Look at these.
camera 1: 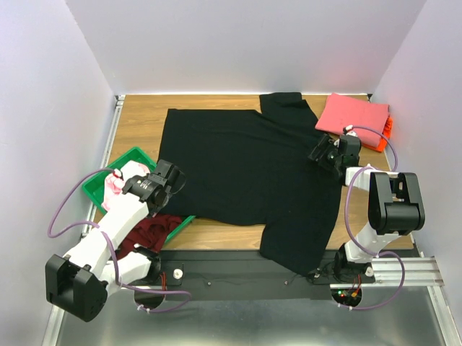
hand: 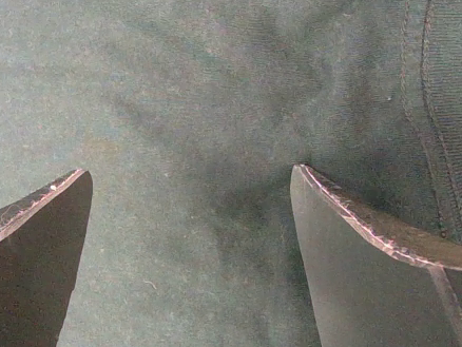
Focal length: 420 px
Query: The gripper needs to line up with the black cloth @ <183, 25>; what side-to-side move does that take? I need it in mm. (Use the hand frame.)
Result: 4mm to the left or so.
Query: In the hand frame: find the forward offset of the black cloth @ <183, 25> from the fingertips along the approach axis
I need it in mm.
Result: Roughly 75mm ahead of the tips.
